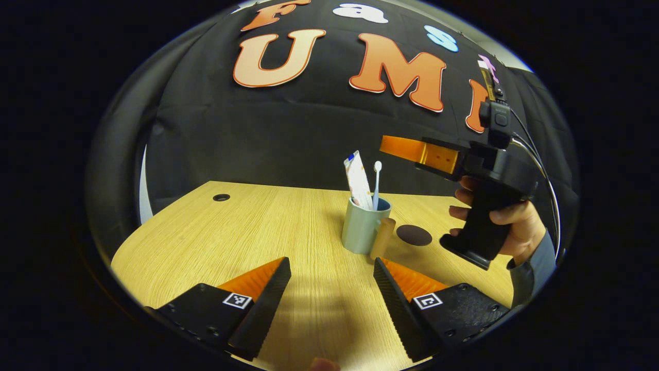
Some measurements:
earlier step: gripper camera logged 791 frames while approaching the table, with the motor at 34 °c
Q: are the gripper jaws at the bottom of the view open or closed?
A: open
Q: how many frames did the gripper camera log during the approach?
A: it logged 791 frames during the approach.
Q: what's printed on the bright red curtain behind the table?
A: the curtain behind the table is actually black, not red, and it has colorful letters on it.
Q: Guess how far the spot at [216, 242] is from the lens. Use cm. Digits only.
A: 24.5
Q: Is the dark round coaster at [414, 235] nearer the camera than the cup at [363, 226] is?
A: no
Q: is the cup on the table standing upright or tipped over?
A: standing upright
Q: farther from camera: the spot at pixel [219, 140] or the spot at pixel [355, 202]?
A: spot at pixel [219, 140]
